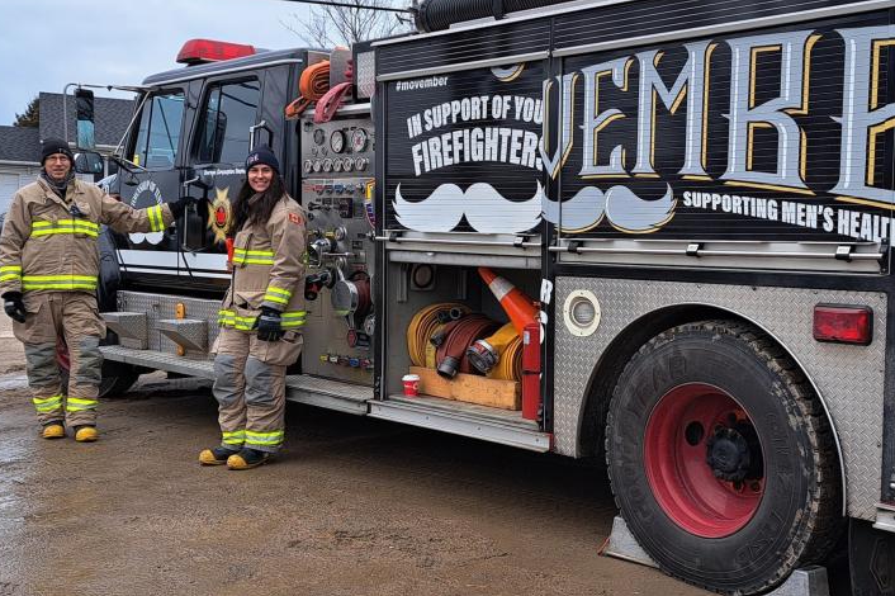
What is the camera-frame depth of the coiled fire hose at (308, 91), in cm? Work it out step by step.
Edges: (326, 55), (297, 118)
Real size parallel to the image plane ~ 45.5 cm
Size in pixels = sqrt((326 - 297)**2 + (118 - 55)**2) = 69 px
Focal length ~ 980 px
Depth = focal length * real size / size in pixels = 980 * 45.5 / 69 = 646.2 cm
